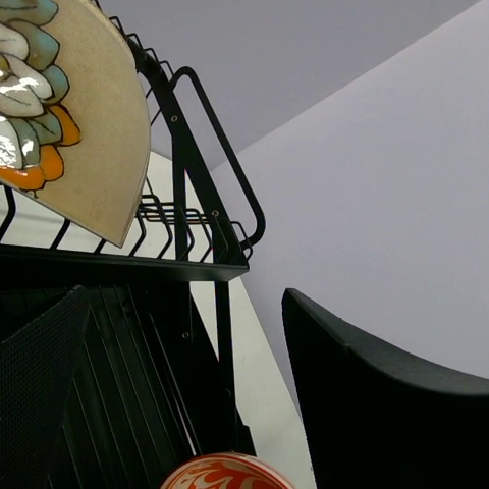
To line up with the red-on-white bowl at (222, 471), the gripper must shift right.
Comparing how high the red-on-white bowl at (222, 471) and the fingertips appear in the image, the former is lower.
